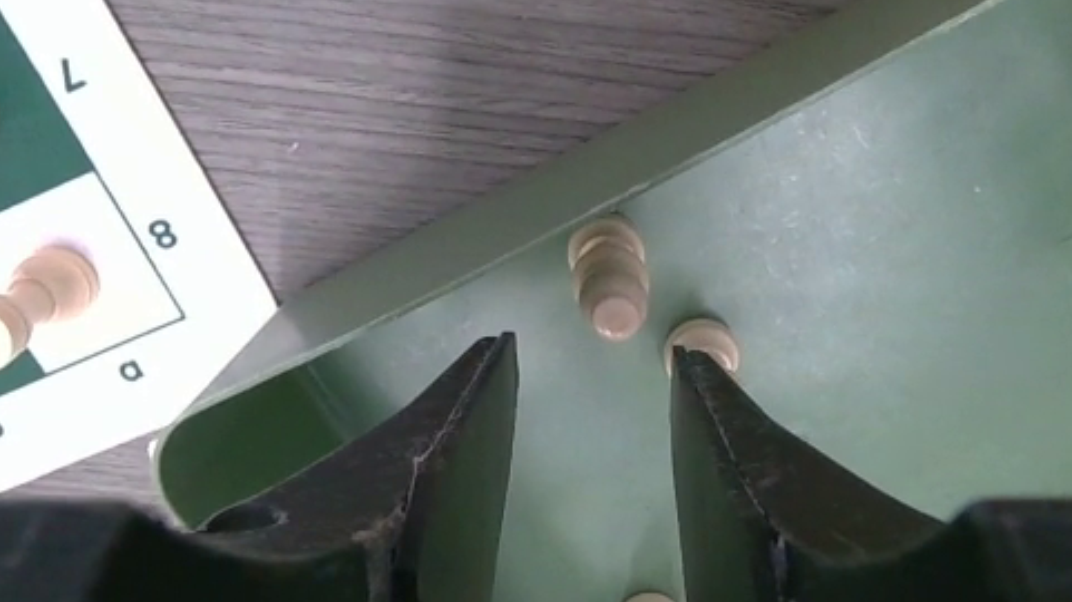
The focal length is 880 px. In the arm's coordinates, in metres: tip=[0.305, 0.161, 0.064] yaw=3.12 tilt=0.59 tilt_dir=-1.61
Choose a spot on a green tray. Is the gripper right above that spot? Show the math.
Green tray: at (990, 217)
Where the gripper would land: (589, 350)
Offset right in the picture ≈ 0.089 m
Offset up in the picture ≈ 0.015 m
Picture right, in the arm's axes = (cos(yaw), sin(yaw)) = (cos(3.12), sin(3.12)) = (-1.000, 0.022)
Picture up, in the arm's axes = (-sin(yaw), cos(yaw)) = (-0.022, -1.000)
Move = offset right × picture right + offset up × picture up = 0.089 × (-1.000, 0.022) + 0.015 × (-0.022, -1.000) = (-0.089, -0.013) m
Target = tip + move = (0.305, 0.161) + (-0.089, -0.013) = (0.216, 0.148) m
Length of the move = √((-0.089)² + (-0.013)²) = 0.090 m
Lined up (within 0.02 m)? 0.090 ≥ 0.02, so no
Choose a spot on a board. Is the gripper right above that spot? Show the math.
Board: at (83, 168)
Where the gripper would land: (589, 350)
Offset right in the picture ≈ -0.108 m
Offset up in the picture ≈ 0.026 m
Picture right, in the arm's axes = (cos(yaw), sin(yaw)) = (cos(3.12), sin(3.12)) = (-1.000, 0.022)
Picture up, in the arm's axes = (-sin(yaw), cos(yaw)) = (-0.022, -1.000)
Move = offset right × picture right + offset up × picture up = -0.108 × (-1.000, 0.022) + 0.026 × (-0.022, -1.000) = (0.107, -0.028) m
Target = tip + move = (0.305, 0.161) + (0.107, -0.028) = (0.412, 0.133) m
Length of the move = √(0.107² + (-0.028)²) = 0.111 m
Lined up (within 0.02 m)? 0.111 ≥ 0.02, so no
